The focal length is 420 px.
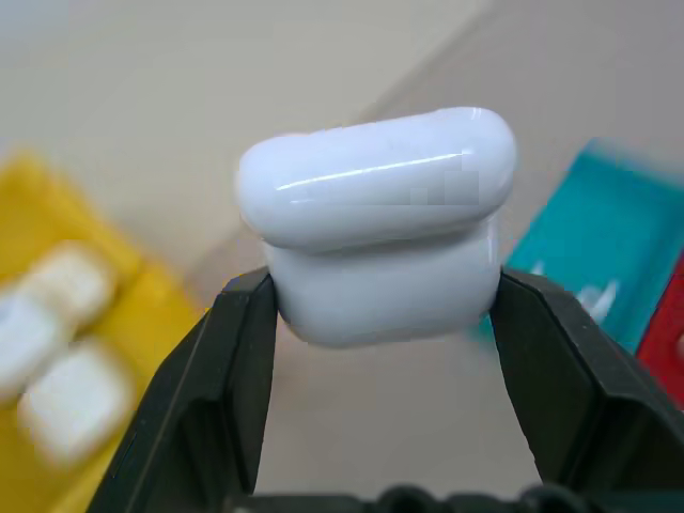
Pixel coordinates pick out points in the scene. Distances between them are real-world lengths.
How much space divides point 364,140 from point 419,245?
0.02 meters

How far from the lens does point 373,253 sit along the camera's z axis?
3.31 inches

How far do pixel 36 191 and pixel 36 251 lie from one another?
37 millimetres

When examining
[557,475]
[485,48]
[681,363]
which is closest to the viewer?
[557,475]

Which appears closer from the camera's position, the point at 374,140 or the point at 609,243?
the point at 374,140

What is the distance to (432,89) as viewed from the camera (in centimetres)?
35.5

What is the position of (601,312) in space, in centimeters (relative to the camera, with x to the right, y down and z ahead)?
(14.0, 2.9, 22.5)

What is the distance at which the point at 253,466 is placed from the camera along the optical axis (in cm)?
7.2

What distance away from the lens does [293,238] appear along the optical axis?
0.08 meters

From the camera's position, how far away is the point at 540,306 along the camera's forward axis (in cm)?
7.5

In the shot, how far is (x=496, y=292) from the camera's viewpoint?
0.09 meters

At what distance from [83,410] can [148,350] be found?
4.0 centimetres

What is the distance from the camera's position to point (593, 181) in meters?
0.27

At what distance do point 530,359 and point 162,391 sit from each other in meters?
0.06

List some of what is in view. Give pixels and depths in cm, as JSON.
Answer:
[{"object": "case", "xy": [381, 241], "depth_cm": 8.1}]

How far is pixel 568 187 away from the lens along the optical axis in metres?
0.28

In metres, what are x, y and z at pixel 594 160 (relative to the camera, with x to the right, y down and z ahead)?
(0.162, -0.062, 0.267)

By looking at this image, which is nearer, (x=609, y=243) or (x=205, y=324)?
(x=205, y=324)
